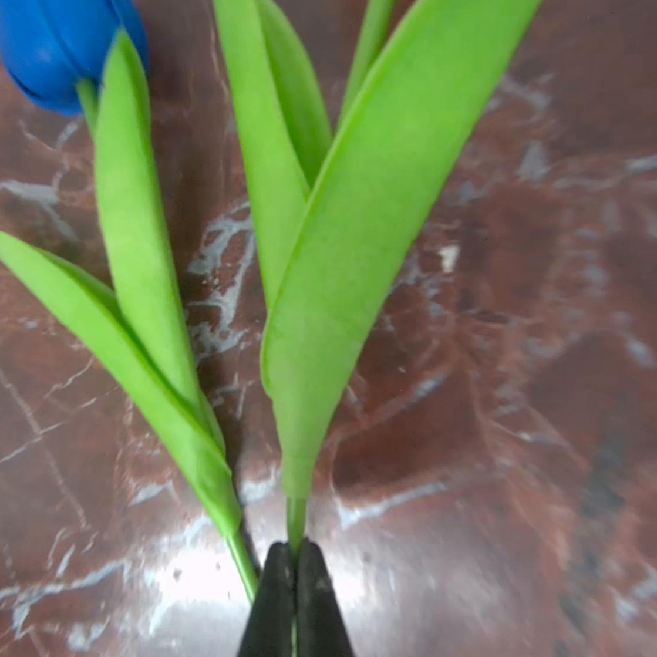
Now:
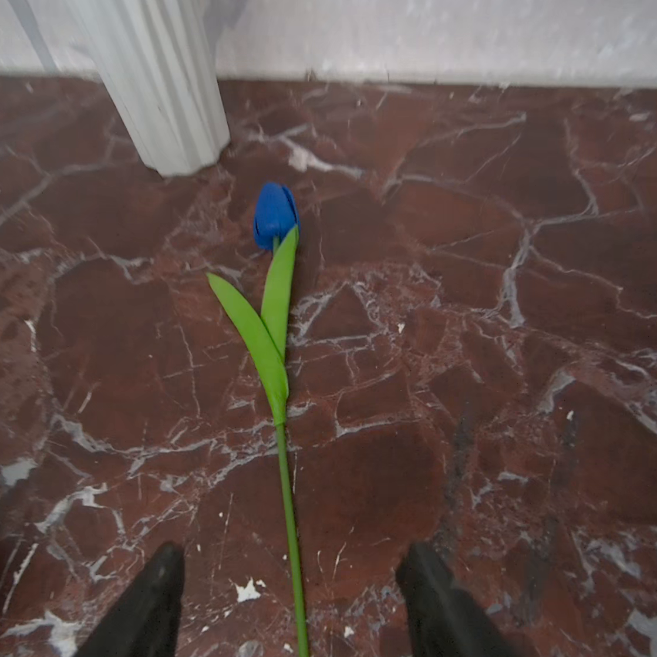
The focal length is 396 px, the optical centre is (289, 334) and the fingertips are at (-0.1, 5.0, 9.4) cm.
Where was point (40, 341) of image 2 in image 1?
out of view
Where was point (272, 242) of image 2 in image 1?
[76, 99]
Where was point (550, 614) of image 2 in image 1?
out of view
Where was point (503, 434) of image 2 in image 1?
out of view
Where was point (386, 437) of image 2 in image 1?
[440, 516]
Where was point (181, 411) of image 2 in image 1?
[53, 519]
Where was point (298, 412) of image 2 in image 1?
[259, 492]
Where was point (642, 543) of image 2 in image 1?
out of view
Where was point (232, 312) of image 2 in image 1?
[64, 316]
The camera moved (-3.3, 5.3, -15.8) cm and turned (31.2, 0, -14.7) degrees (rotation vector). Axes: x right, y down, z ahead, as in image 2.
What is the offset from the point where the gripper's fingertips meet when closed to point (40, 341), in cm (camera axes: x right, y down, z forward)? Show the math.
Match in image 1: out of view, so can't triangulate
Estimated depth: about 28.4 cm
Right of the camera = (x - centre x) * depth / focal length = (40 - 289) * 28.4 / 396 = -17.9 cm
Down from the camera = (y - centre y) * depth / focal length = (341 - 334) * 28.4 / 396 = 0.5 cm
Offset = (right, down, depth) - fingertips = (-17.9, 0.5, 28.4) - (-0.1, 5.0, 9.4) = (-17.8, -4.5, 19.0) cm
Between the fingers? no
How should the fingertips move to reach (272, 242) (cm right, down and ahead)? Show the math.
Match in image 1: (76, 99)
Lens distortion: small
Without the rotation = (76, 99) rotated by (-31.2, 0, 14.7) degrees = (142, 299)
Disparity in x = 142 - 272 = -130 px
Pixels from centre = 142 - 289 = -147 px
Depth = (focal length * move right - pixels from centre * move ahead) / disparity = (396 * (-3.3) - (-147) * (-15.8)) / (-130) = (-1306.8 - 2322.6) / (-130) = -3629.4 / (-130) = 27.9 cm
Right of the camera: about -1.2 cm
Down from the camera: about -6.0 cm
Offset = (right, down, depth) - fingertips = (-1.2, -6.0, 27.9) - (-0.1, 5.0, 9.4) = (-1.1, -11.0, 18.5) cm
Between the fingers? no
